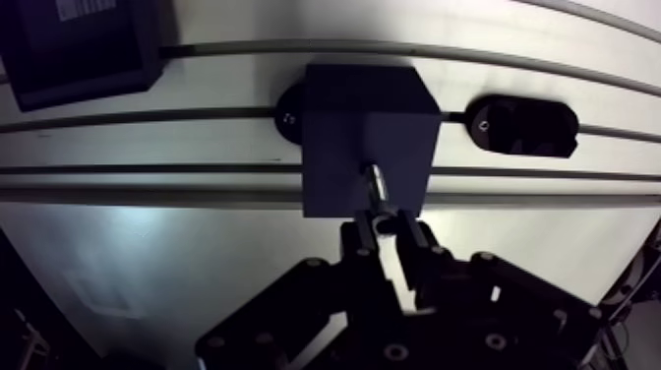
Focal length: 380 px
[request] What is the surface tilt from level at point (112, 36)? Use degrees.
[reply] 3°
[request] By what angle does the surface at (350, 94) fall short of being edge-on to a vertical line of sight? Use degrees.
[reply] 4°
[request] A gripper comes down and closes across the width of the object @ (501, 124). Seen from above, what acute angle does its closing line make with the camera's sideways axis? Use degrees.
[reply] 80°
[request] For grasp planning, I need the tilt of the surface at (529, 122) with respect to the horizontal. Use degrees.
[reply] 68°
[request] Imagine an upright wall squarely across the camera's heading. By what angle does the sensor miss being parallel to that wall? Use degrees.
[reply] 54°
